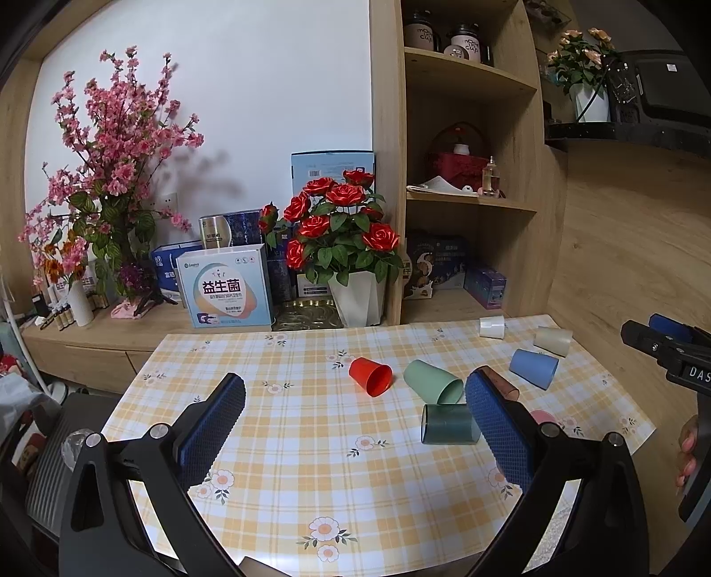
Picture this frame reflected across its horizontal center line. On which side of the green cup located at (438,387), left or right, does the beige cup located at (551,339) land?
right

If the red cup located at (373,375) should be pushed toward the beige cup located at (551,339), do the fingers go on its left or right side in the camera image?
left

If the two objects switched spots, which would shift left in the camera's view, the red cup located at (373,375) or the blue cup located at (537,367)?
the blue cup

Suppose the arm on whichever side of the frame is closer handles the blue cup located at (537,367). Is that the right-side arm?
yes

